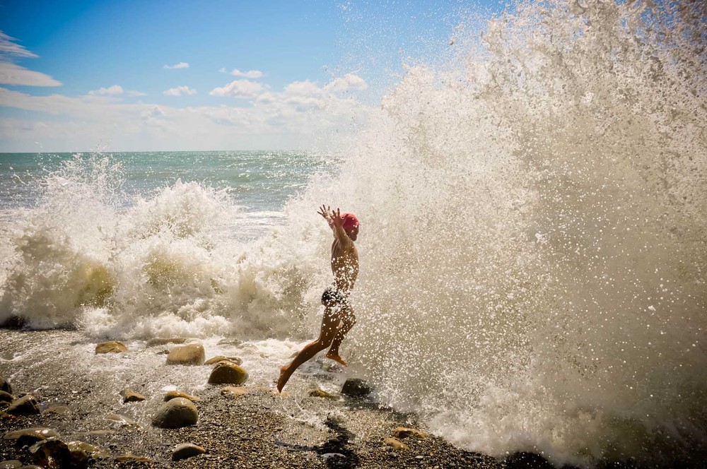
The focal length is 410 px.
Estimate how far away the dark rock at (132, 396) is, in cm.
405.9
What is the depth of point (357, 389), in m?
4.414
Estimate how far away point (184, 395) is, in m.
4.078
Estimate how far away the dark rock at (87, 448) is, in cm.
311.7
